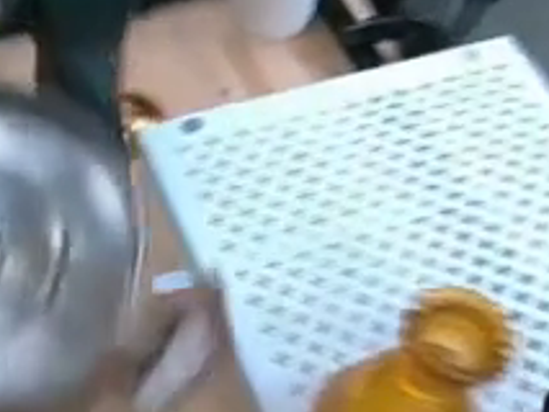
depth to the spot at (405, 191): 43.6 centimetres
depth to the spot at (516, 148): 46.5 centimetres
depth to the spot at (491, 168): 45.4 centimetres
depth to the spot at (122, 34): 23.3 centimetres
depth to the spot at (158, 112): 66.7 centimetres
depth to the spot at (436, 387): 29.0 centimetres
